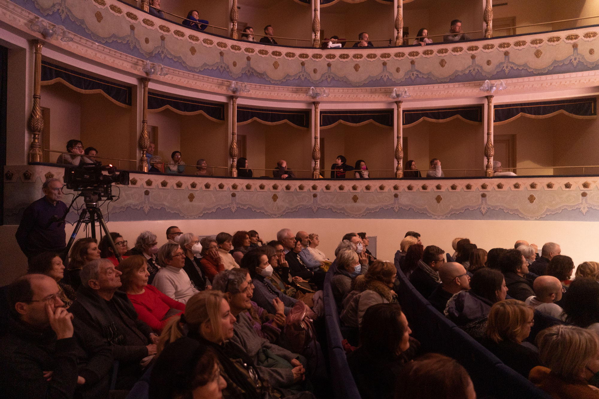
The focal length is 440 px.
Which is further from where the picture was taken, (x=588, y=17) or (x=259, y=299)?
(x=588, y=17)

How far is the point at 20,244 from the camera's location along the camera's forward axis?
4.72 meters

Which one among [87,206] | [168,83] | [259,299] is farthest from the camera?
[168,83]

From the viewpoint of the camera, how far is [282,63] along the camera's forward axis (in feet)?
33.1

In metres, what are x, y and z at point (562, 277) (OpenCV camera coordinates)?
(2.22, 0.66, 3.76)

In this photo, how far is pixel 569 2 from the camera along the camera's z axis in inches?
429

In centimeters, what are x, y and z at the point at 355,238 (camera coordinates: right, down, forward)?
(83, 59, 664)

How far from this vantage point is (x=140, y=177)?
764cm

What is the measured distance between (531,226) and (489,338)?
7.54m

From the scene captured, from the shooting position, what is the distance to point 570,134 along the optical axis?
10.7 meters

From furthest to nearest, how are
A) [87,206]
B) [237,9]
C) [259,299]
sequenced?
1. [237,9]
2. [87,206]
3. [259,299]

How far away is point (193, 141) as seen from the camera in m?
10.4

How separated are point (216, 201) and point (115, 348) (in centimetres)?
666

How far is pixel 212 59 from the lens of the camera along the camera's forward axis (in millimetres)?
9312

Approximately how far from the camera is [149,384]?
1.61m

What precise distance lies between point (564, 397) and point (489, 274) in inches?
51.3

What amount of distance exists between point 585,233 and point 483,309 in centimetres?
709

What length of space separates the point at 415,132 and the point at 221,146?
209 inches

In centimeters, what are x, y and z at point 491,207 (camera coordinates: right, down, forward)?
(397, 17, 917)

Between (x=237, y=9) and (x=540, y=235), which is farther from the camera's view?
(x=237, y=9)

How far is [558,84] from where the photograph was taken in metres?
9.18

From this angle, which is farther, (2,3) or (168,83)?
(168,83)

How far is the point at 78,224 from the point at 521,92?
898cm
